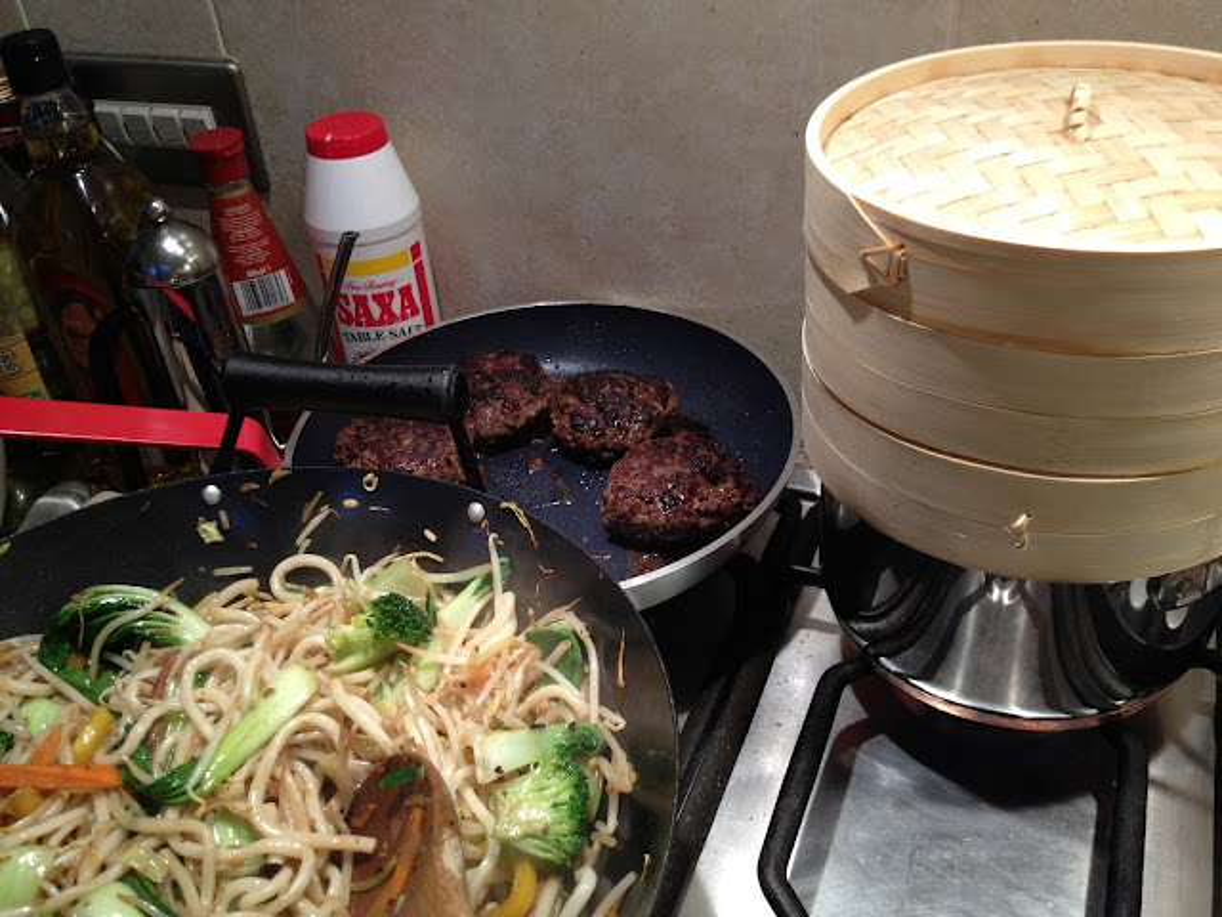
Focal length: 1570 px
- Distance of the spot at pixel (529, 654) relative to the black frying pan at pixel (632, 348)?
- 0.310 m
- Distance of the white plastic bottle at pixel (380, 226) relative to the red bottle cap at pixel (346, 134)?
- 0.061 m
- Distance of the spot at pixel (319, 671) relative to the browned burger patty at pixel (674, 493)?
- 0.231 m
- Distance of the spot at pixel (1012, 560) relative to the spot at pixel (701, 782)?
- 0.212 m
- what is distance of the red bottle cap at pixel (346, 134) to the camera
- 0.987 m
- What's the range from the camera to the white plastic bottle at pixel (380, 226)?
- 1.005 m
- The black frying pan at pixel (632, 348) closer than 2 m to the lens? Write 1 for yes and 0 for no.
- 1
